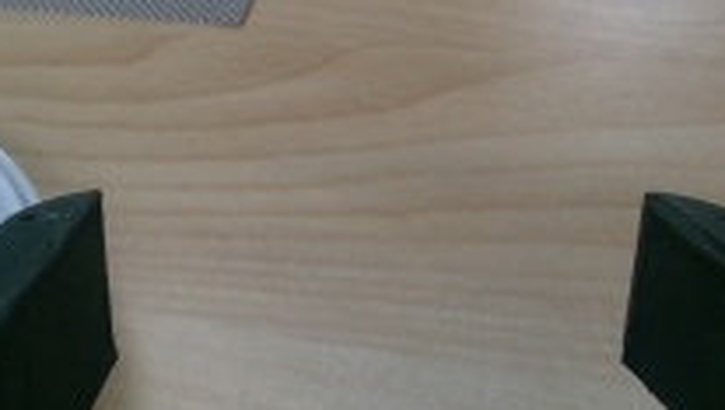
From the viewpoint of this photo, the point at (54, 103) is 8.1 inches away.
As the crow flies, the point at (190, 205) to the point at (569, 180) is 3.4 inches.
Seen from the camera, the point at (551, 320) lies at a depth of 6.1 inches.
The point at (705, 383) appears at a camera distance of 3.4 inches.
